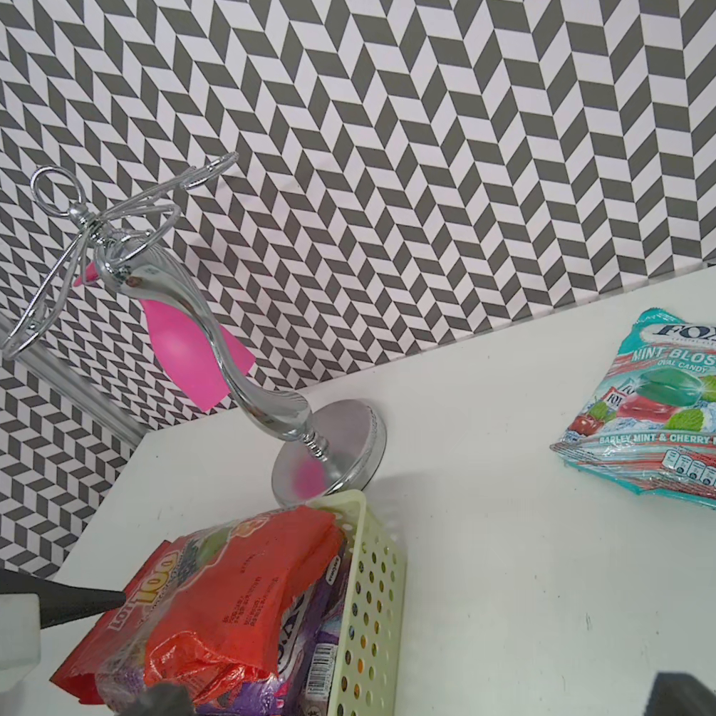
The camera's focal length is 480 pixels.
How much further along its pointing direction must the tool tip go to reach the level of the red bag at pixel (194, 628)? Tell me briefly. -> About 6.0 inches along the axis.
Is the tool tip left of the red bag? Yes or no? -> no
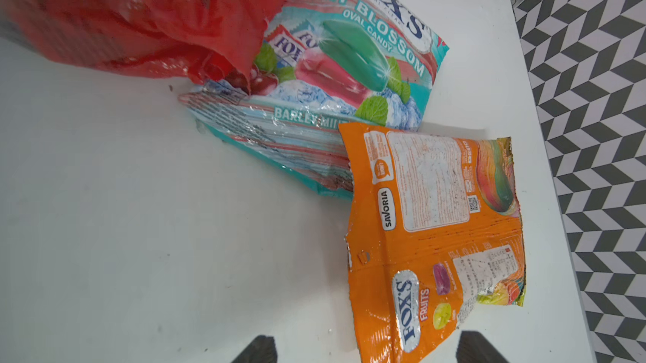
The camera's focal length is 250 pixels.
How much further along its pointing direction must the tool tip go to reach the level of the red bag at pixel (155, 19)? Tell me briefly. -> About 2.0 inches along the axis.
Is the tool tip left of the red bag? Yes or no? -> no
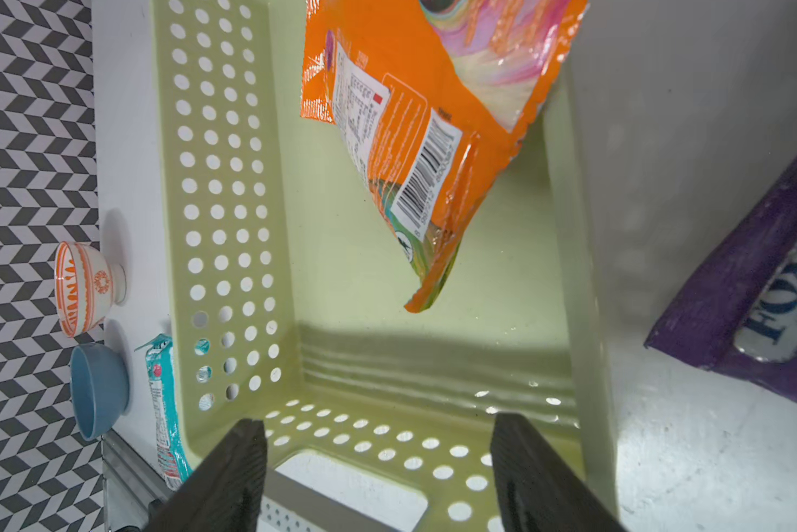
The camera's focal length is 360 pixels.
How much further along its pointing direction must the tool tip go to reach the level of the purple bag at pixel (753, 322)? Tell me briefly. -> About 1.1 inches along the axis.
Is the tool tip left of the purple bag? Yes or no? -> yes
